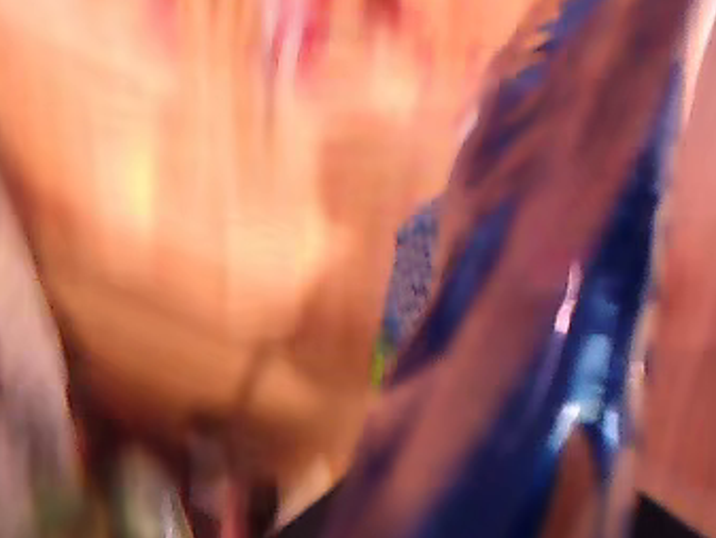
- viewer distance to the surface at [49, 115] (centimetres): 21
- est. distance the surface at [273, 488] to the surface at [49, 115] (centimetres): 11
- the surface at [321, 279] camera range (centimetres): 23
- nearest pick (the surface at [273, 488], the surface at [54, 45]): surface at [54, 45]
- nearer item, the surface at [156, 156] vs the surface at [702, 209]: surface at [156, 156]
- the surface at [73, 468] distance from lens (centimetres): 25
